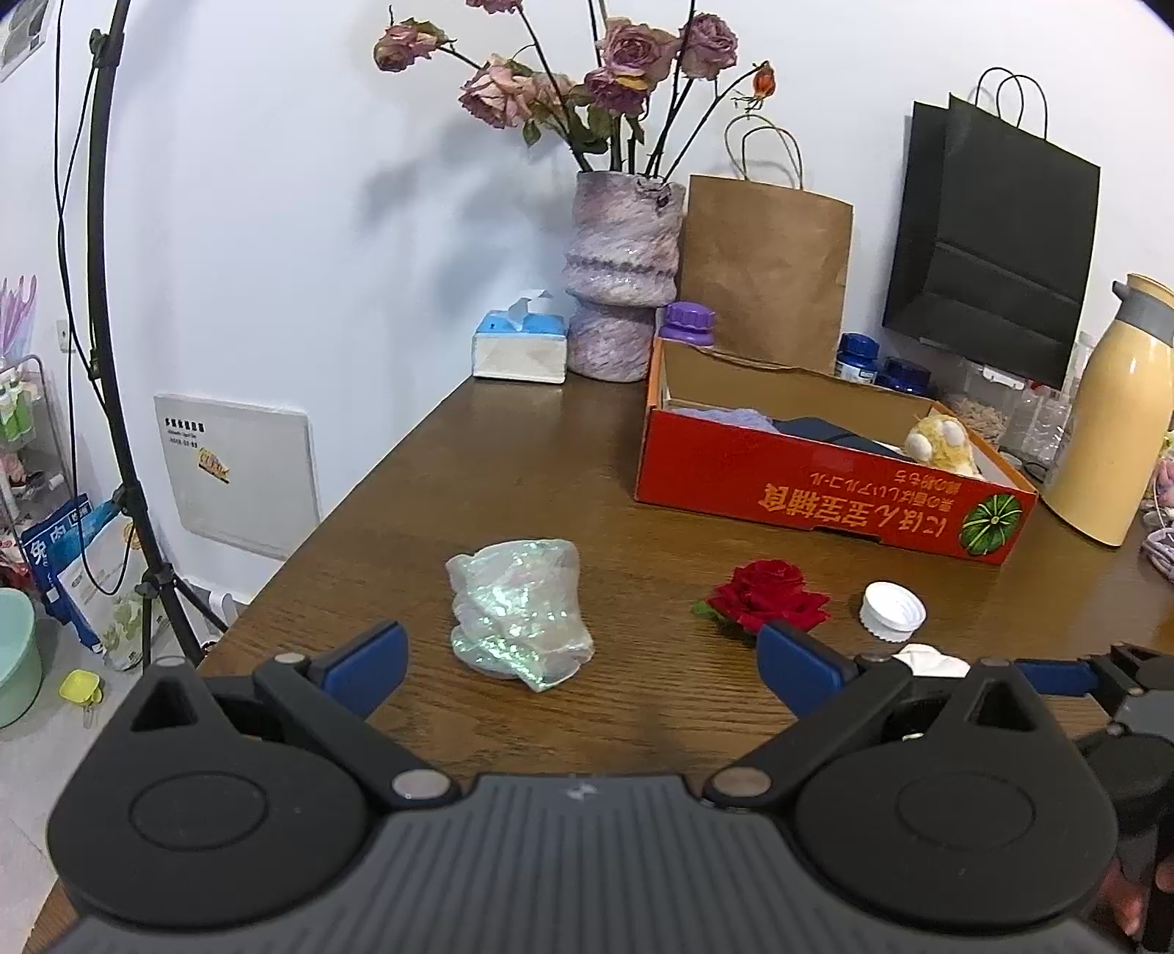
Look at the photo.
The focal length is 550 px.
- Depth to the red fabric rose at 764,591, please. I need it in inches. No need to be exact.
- 10 inches
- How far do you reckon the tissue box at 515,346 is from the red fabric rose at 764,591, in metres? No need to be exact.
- 0.41 metres
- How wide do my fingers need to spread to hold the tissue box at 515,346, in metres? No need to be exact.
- 0.10 metres
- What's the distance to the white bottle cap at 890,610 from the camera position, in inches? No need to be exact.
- 11 inches
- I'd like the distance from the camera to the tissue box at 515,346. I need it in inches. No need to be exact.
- 22 inches
